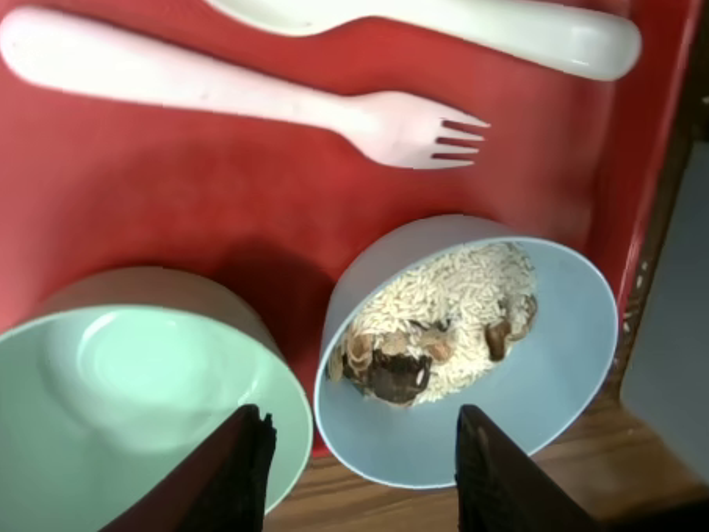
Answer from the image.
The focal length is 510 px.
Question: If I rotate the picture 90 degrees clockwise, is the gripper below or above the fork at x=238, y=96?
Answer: below

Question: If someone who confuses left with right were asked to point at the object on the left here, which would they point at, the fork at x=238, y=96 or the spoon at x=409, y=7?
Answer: the spoon

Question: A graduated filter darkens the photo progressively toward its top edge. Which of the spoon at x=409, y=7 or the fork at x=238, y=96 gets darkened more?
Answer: the spoon

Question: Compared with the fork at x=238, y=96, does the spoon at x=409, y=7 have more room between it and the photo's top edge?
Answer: no

